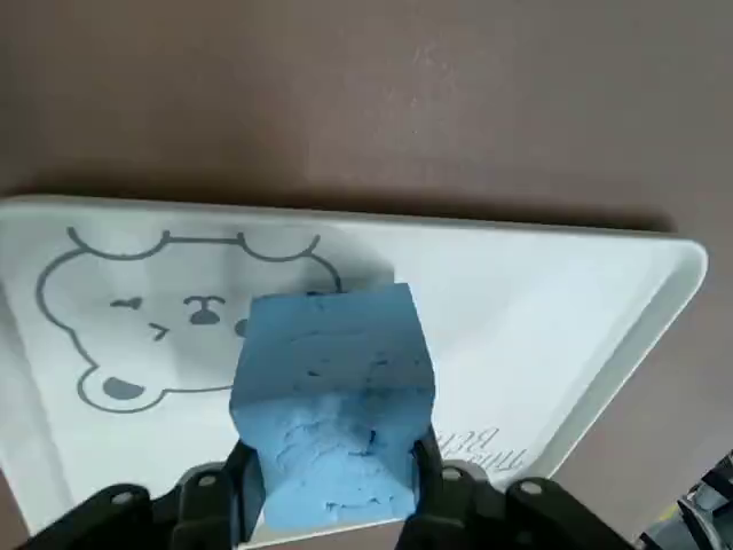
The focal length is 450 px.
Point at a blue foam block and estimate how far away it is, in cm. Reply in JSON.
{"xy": [335, 390], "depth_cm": 12.2}
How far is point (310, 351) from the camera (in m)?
0.133
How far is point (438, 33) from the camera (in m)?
0.130
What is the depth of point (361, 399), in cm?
12.2
